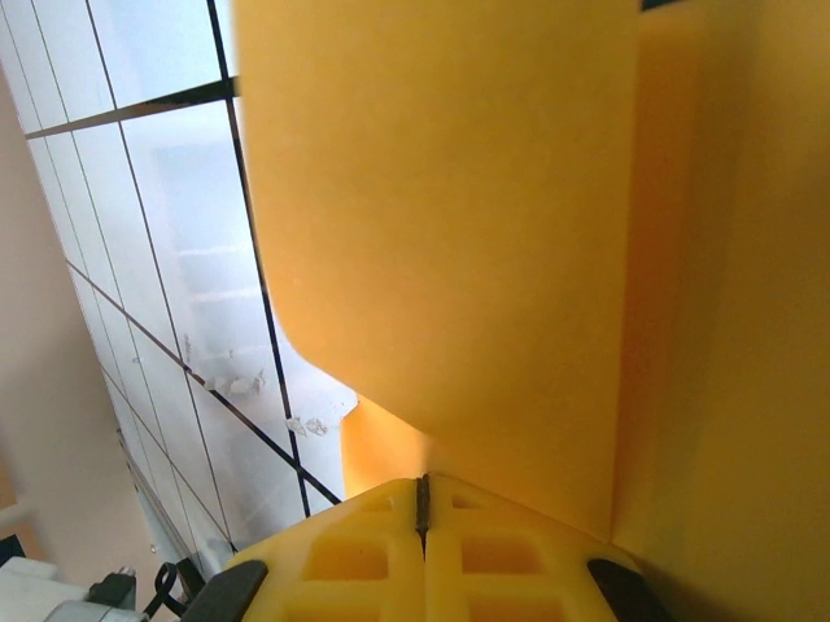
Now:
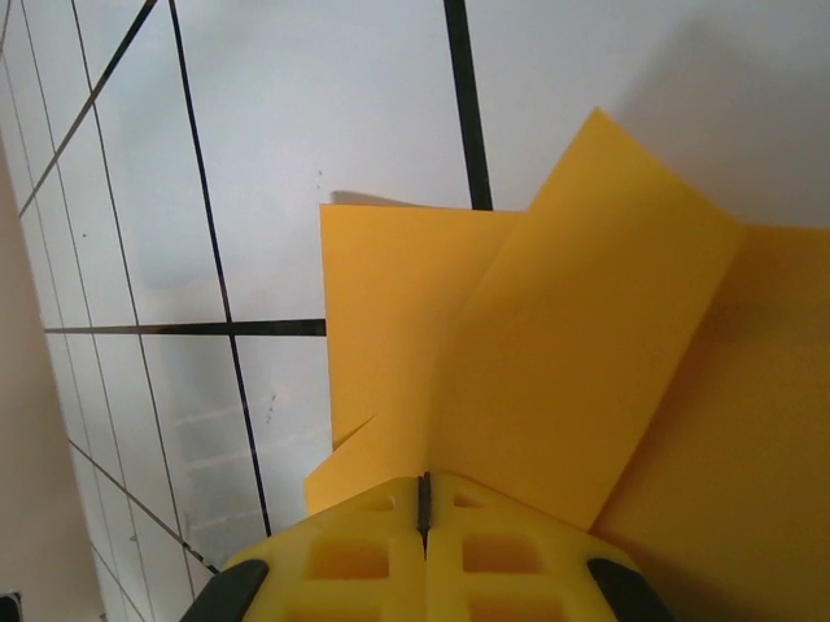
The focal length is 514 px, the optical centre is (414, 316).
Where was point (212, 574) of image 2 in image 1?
[215, 400]
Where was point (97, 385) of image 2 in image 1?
[84, 195]
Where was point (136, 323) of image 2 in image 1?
[113, 104]
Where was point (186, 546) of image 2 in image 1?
[187, 369]
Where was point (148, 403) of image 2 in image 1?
[136, 209]
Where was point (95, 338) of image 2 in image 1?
[75, 139]
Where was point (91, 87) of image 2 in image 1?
out of view
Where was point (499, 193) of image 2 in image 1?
out of view
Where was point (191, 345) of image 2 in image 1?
[178, 123]
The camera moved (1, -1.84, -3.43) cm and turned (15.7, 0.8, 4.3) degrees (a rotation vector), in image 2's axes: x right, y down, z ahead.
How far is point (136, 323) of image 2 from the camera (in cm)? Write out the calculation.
Match in image 1: (113, 104)
Lens distortion: small
With the camera's turn undone = (113, 104) rotated by (-15.7, -0.8, -4.3) degrees = (114, 276)
Disparity in y = 276 - 323 = -47 px
Pixels from centre = 276 - 316 = -40 px
Depth = (focal length · move down - pixels from centre · move ahead) / disparity = (514 · (-1.84) - (-40) · (-3.43)) / (-47) = (-945.76 - 137.2) / (-47) = -1082.96 / (-47) = 23.0 cm
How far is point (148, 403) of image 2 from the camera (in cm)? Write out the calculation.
Match in image 1: (136, 209)
Lens distortion: small
With the camera's turn undone = (136, 209) rotated by (-15.7, -0.8, -4.3) degrees = (129, 372)
Disparity in y = 372 - 403 = -31 px
Pixels from centre = 372 - 316 = 56 px
Depth = (focal length · move down - pixels from centre · move ahead) / disparity = (514 · (-1.84) - 56 · (-3.43)) / (-31) = (-945.76 - (-192.08)) / (-31) = -753.68 / (-31) = 24.3 cm
